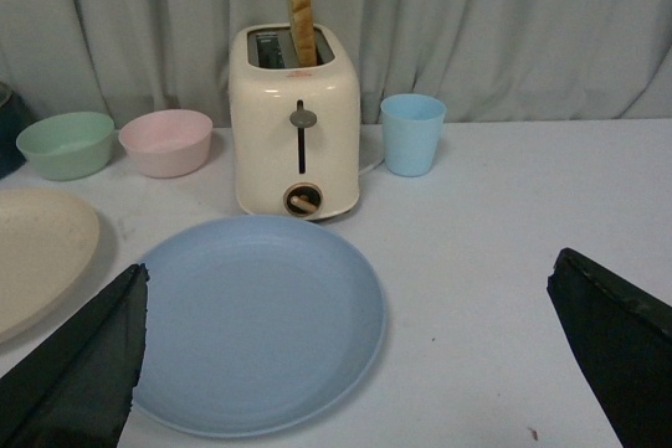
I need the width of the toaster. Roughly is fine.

~13 cm.

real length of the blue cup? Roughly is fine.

~10 cm.

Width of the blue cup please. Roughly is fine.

~7 cm.

